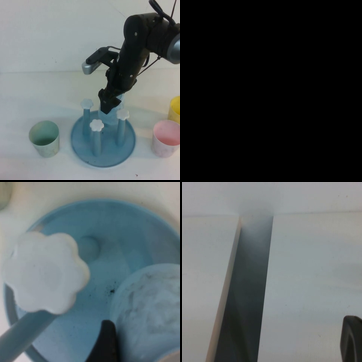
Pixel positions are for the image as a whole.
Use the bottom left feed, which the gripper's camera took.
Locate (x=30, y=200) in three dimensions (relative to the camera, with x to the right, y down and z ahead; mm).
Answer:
(-59, -71, 229)

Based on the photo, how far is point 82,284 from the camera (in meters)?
0.087

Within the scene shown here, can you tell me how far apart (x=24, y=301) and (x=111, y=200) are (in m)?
0.148

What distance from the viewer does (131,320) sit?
9.4cm

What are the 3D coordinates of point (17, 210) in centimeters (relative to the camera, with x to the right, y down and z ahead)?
(-7.3, -6.1, 23.0)

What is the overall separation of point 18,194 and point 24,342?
15.0 cm

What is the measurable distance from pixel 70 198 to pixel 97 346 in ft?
0.542

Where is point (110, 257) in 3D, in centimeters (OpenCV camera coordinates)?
(1.9, -1.4, 21.7)

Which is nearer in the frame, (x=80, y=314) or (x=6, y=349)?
(x=6, y=349)

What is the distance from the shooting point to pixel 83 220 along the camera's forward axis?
0.214 metres

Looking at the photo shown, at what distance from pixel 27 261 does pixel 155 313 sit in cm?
5.3

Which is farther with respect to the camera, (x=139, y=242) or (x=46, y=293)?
(x=139, y=242)

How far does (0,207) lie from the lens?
0.224 meters

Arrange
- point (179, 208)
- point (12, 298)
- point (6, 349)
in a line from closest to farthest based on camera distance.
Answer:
1. point (6, 349)
2. point (179, 208)
3. point (12, 298)

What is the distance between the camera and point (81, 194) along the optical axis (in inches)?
8.54

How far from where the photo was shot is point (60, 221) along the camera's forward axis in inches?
8.61

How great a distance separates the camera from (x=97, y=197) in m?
0.214

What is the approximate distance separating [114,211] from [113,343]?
0.146 metres

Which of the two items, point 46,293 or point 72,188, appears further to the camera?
point 72,188

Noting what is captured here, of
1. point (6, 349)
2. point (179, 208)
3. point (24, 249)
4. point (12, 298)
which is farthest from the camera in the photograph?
point (12, 298)

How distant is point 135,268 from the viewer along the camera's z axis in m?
0.214

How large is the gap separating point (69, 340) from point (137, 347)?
162 millimetres

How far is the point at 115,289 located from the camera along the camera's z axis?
220 millimetres
